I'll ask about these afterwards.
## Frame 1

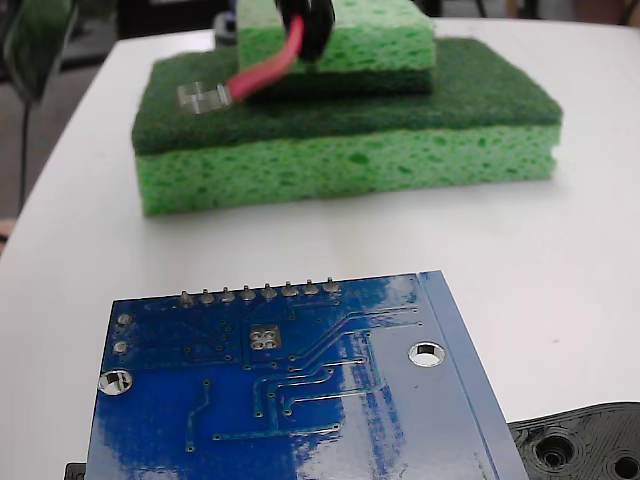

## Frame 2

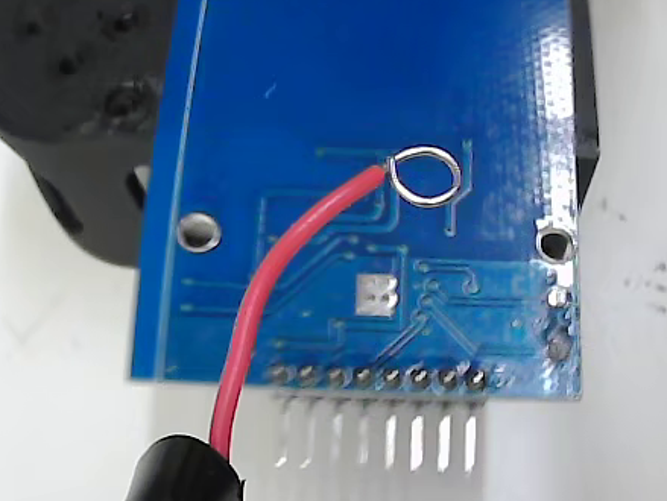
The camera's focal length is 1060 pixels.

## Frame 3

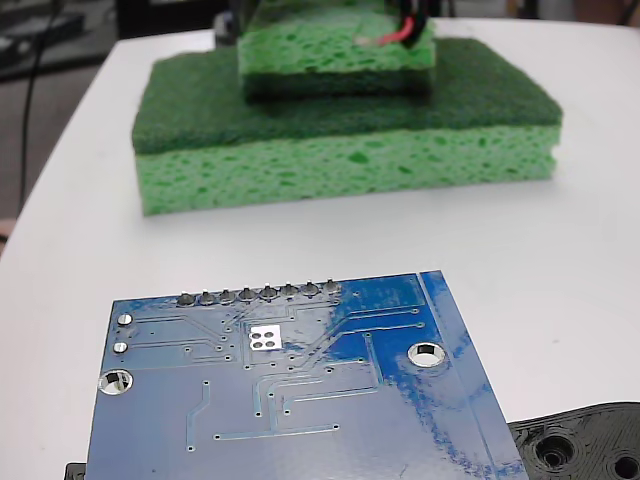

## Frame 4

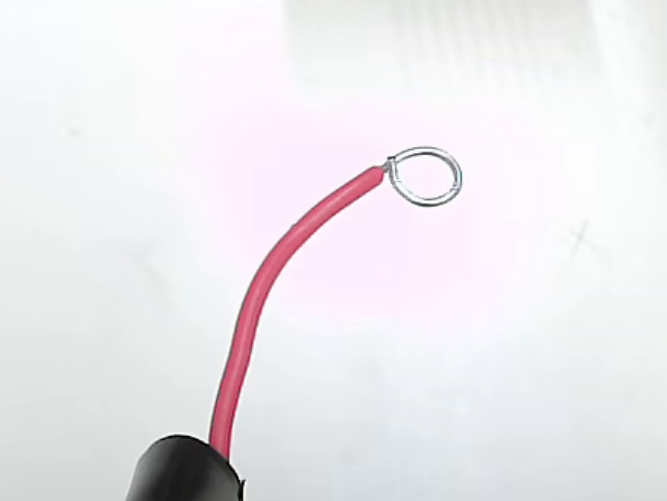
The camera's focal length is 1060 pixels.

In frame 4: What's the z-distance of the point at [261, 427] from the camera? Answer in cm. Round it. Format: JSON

{"answer_cm": 23}

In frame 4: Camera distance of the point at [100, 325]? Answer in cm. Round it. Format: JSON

{"answer_cm": 24}

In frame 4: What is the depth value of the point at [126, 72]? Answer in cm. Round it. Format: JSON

{"answer_cm": 27}

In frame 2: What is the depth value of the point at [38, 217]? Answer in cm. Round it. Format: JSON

{"answer_cm": 28}

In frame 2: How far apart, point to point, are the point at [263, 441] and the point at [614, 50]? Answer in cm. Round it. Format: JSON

{"answer_cm": 14}

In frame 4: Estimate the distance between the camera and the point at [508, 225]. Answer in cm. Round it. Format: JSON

{"answer_cm": 26}

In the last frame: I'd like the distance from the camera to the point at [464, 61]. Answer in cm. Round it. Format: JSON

{"answer_cm": 28}

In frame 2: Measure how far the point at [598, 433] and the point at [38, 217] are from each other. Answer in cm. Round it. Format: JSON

{"answer_cm": 16}

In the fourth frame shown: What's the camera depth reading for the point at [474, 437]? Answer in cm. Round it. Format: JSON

{"answer_cm": 23}

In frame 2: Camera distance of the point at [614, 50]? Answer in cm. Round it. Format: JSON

{"answer_cm": 28}

